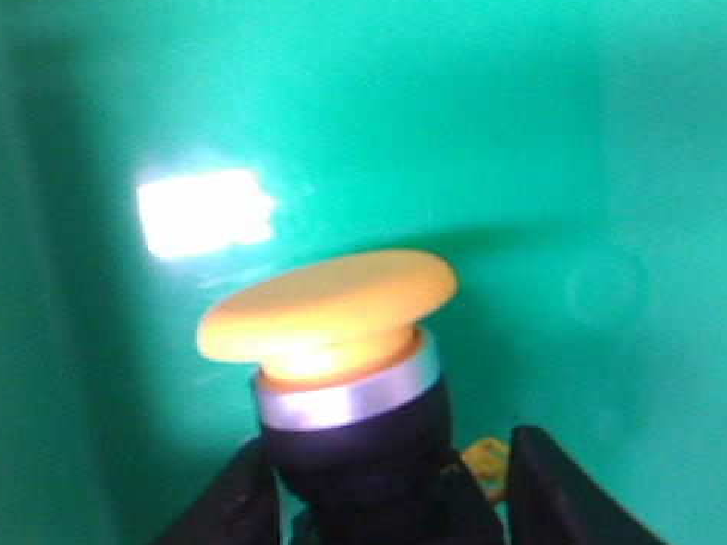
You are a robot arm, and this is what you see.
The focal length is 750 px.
Question: Looking at this photo, what's the depth of the surface at (601, 271), in centimetres? Leave out the unit.
Answer: 15.0

Question: Where along the depth axis is the surface at (550, 61), counting from the camera, in centimetres? Leave out the unit.
Answer: 14.4

Question: the depth at the surface at (165, 250), in centimetres? Leave out the unit.
Answer: 14.2

Question: how far away is the surface at (558, 5) from the camera in this shot
Report lengths in centimetres. Leave out the unit.
Answer: 14.3

